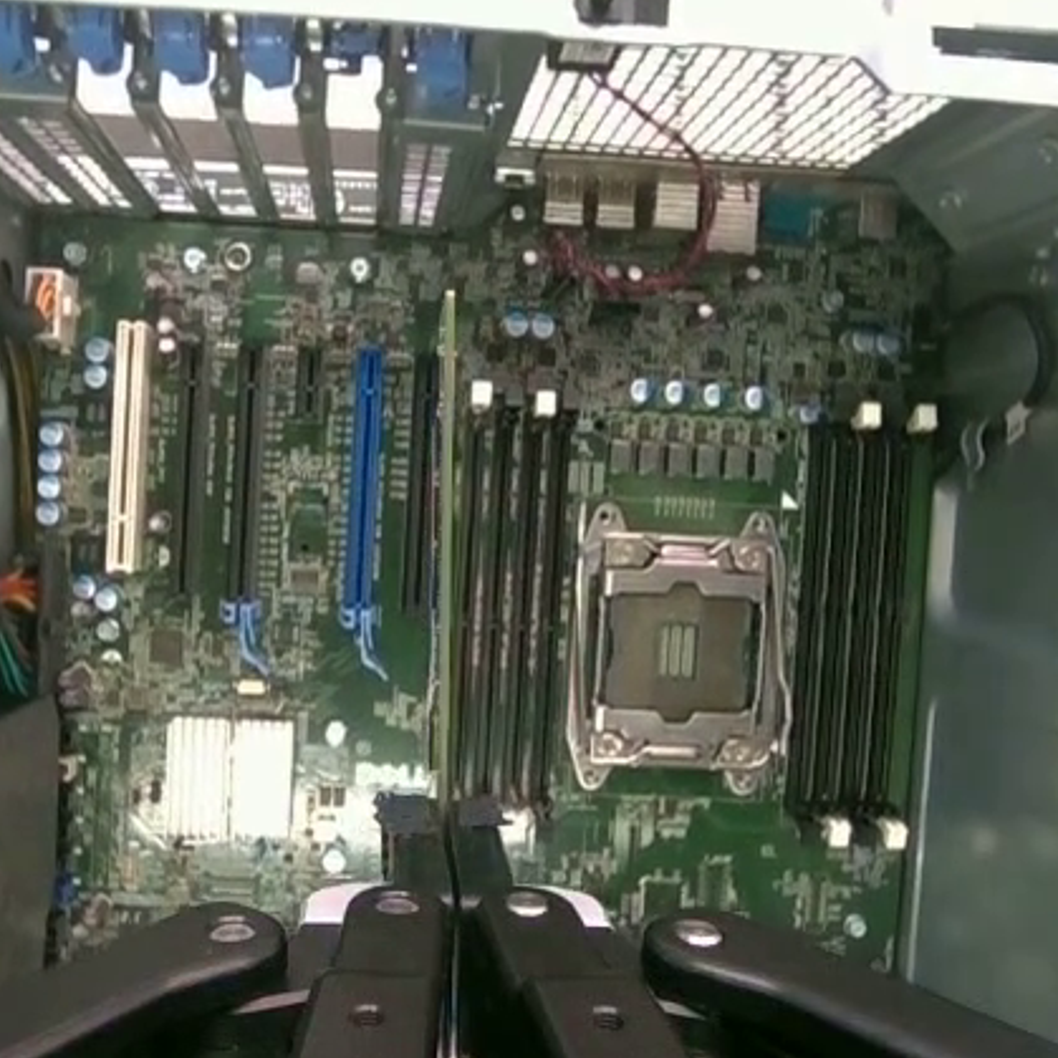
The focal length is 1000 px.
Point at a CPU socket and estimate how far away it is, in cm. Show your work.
Position in the image: (680, 685)
Endpoints: (676, 767), (685, 537)
Apparent size = √((685 - 676)² + (767 - 537)²) = 230 px
True size ≈ 8.2 cm
Distance from the camera = focal length × true size / apparent size = 1000 × 8.2 / 230 = 35.7 cm
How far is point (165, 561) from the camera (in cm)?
35.2
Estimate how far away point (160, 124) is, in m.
0.26
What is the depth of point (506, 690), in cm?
35.6
